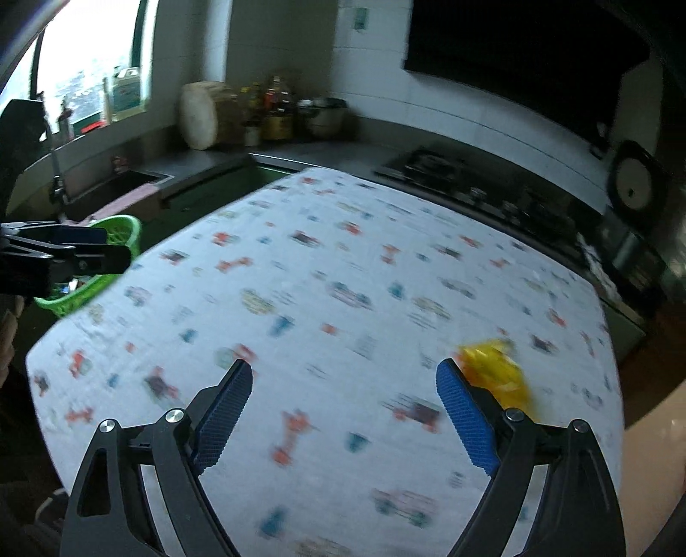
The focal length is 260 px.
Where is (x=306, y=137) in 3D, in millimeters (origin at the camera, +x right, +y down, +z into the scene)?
(-157, -674, 1002)

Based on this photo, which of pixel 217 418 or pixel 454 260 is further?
pixel 454 260

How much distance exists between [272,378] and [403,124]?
1.166 meters

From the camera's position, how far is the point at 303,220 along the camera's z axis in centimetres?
44.0

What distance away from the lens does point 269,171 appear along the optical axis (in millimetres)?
817

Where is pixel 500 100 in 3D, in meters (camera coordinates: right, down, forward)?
(0.641, -0.772, 0.709)

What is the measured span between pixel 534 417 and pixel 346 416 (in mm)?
208

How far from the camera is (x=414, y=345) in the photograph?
27.1cm

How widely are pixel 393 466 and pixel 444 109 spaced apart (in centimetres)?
120.3

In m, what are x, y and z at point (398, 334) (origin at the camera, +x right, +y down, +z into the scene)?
(0.061, 0.047, 0.281)

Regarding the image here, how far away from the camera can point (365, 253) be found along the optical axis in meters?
0.386

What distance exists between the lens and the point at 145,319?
252mm

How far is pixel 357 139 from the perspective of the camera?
1103 millimetres

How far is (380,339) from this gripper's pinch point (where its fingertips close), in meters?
0.151

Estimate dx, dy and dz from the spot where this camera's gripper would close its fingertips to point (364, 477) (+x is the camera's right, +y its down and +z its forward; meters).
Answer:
(0.016, 0.110, 0.042)

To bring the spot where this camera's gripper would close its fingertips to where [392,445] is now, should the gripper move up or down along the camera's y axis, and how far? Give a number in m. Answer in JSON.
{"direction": "down", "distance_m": 0.093}

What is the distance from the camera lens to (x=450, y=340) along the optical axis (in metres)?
0.280

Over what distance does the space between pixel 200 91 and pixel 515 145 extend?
1254 millimetres

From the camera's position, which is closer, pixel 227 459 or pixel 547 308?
pixel 227 459

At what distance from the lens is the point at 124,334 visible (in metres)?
0.231

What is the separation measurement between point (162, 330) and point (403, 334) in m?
0.273

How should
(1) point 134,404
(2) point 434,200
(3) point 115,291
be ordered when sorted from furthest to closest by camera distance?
(2) point 434,200 > (3) point 115,291 > (1) point 134,404

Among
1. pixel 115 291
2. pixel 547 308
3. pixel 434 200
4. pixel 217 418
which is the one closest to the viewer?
pixel 217 418

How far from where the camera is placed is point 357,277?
345 millimetres

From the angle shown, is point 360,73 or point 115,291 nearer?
point 115,291

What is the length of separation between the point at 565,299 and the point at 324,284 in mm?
448

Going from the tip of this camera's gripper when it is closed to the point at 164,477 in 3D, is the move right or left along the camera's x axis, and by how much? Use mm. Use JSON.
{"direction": "left", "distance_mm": 45}
